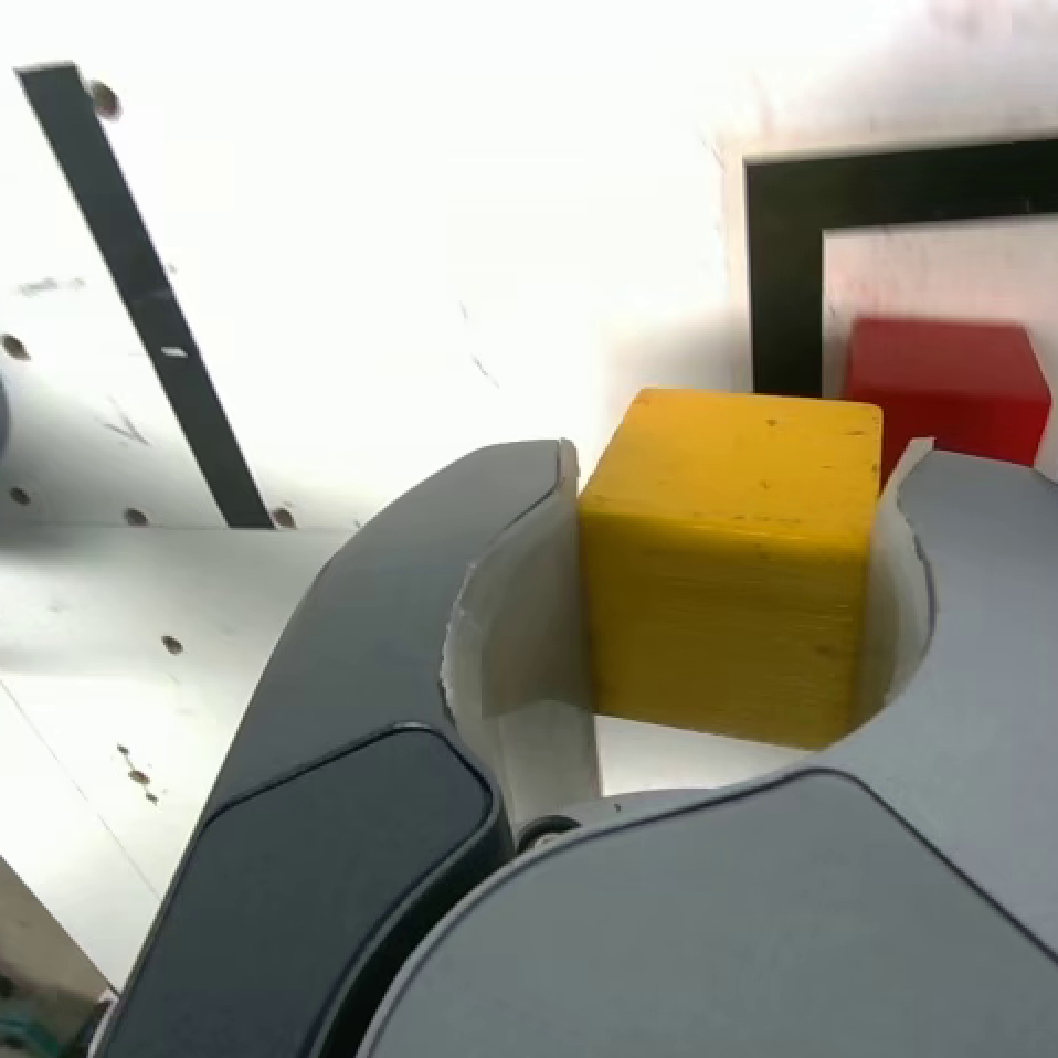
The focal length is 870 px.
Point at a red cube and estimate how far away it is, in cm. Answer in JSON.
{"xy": [957, 385], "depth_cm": 18.0}
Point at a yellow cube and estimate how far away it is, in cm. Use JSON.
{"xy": [727, 506], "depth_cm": 11.2}
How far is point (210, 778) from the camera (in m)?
0.419
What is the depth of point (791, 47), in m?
0.185
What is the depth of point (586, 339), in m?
0.236
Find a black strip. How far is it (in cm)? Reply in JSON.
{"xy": [60, 100], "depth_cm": 23.1}
